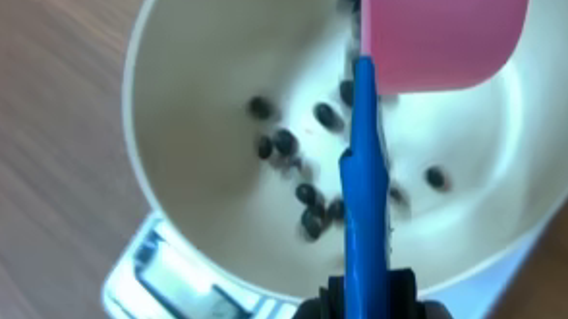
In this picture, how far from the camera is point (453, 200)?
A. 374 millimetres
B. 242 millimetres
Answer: B.
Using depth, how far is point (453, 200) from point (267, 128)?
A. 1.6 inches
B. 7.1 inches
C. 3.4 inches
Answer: C.
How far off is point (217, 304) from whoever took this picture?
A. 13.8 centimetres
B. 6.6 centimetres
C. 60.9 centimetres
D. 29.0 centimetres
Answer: D.
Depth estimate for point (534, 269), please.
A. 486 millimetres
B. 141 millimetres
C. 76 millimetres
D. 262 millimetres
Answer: D.
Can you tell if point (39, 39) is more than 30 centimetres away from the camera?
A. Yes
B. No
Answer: A.
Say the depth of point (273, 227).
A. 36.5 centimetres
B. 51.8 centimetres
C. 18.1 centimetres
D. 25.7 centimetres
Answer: D.
